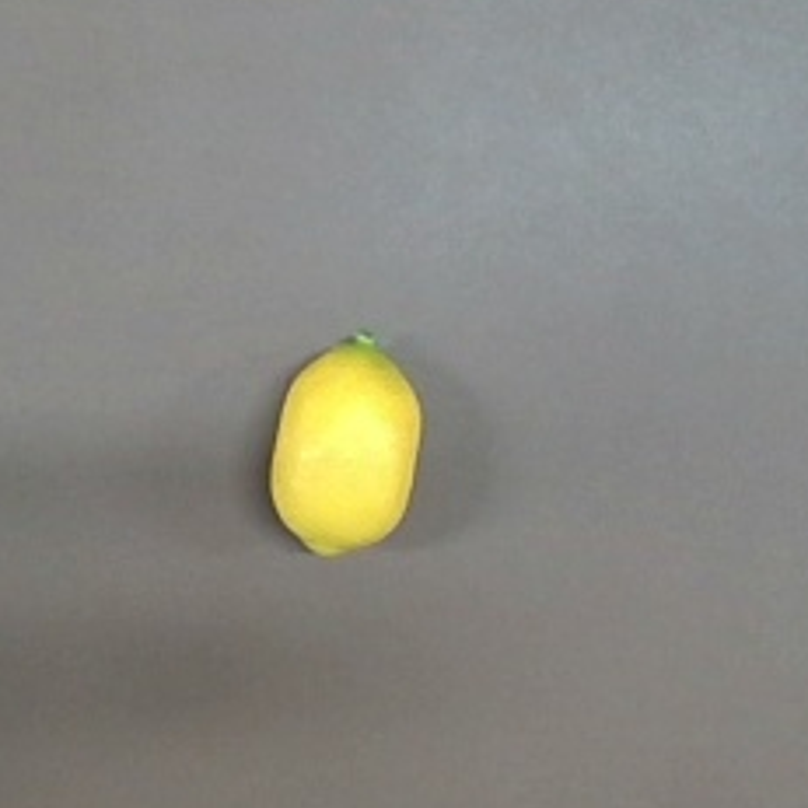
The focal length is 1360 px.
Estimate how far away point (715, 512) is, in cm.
59.2
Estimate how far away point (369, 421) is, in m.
0.54
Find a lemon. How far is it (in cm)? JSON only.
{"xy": [344, 452], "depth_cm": 54.0}
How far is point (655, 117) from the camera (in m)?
0.57
